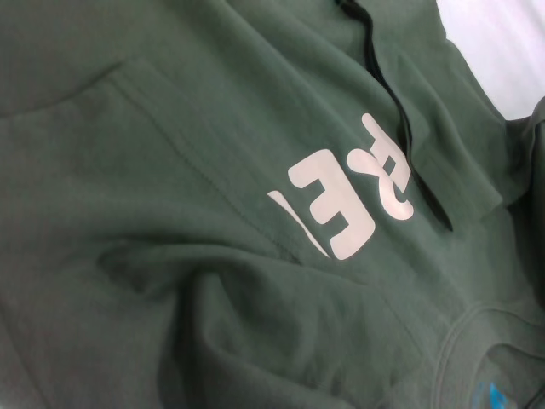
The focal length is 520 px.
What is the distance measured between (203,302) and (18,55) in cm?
10.2

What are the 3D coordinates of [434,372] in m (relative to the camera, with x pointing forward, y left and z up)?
(0.260, -0.083, -0.082)

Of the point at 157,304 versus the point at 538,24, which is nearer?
the point at 157,304

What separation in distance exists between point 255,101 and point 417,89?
133 millimetres

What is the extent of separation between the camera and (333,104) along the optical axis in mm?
277

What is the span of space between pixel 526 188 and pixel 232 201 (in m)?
0.275

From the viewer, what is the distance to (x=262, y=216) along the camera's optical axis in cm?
22.2

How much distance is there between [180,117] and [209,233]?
55 millimetres

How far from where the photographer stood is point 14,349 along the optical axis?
0.138 m

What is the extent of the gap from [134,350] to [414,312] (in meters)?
0.158

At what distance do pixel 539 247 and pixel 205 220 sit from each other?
302mm

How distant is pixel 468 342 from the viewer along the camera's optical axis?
28.8cm

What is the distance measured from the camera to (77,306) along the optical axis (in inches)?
5.83

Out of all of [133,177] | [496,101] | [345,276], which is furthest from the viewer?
[496,101]

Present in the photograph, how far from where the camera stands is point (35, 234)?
14.7cm

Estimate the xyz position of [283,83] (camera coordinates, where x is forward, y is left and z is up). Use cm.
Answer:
(24.6, -0.8, 5.9)

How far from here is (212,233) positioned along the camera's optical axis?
7.22 inches

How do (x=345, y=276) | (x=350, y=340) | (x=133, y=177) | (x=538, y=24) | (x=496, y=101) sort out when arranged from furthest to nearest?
(x=538, y=24)
(x=496, y=101)
(x=345, y=276)
(x=350, y=340)
(x=133, y=177)

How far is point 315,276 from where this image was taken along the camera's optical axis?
0.202 m

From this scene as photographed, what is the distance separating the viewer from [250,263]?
0.182m

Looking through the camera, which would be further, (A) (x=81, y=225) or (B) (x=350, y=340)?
(B) (x=350, y=340)

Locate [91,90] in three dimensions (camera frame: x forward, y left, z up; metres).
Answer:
(0.183, 0.062, 0.041)

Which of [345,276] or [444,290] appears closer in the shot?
[345,276]
